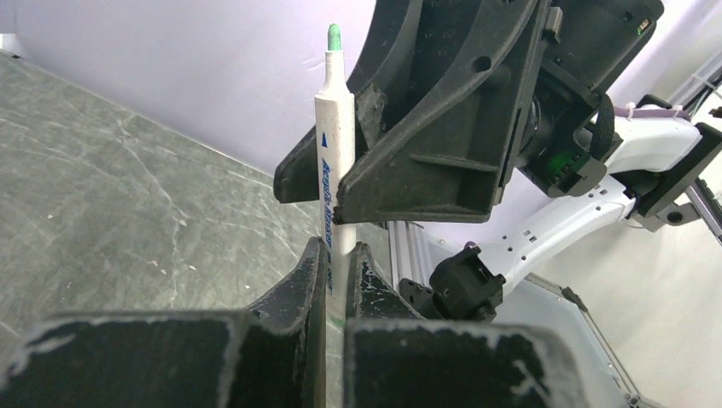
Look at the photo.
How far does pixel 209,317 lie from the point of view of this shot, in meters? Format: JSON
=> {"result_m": 0.034}
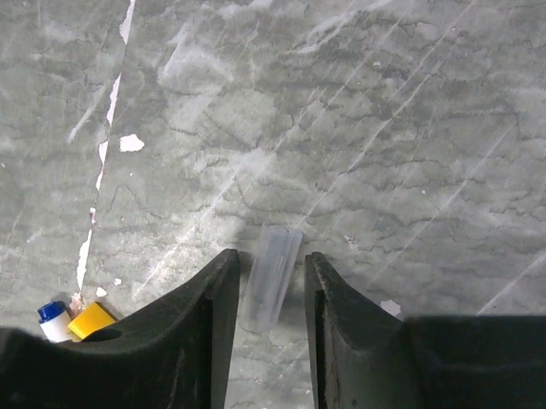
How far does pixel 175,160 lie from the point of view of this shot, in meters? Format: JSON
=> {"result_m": 0.149}
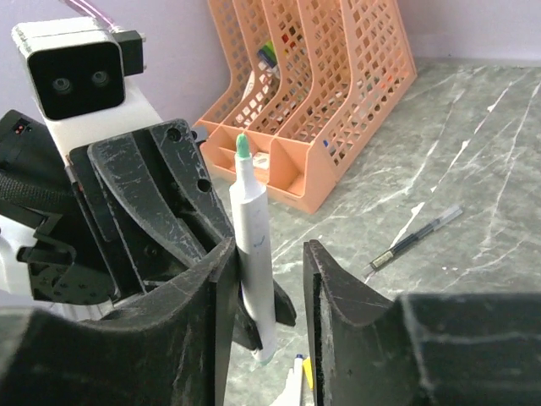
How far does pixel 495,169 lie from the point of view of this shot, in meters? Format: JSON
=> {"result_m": 0.444}
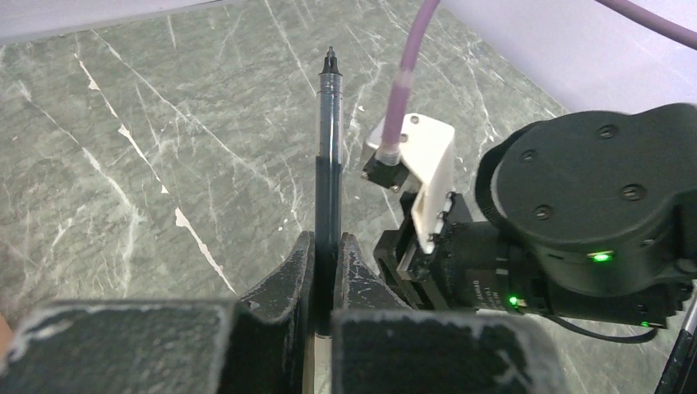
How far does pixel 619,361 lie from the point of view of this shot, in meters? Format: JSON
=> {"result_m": 0.369}
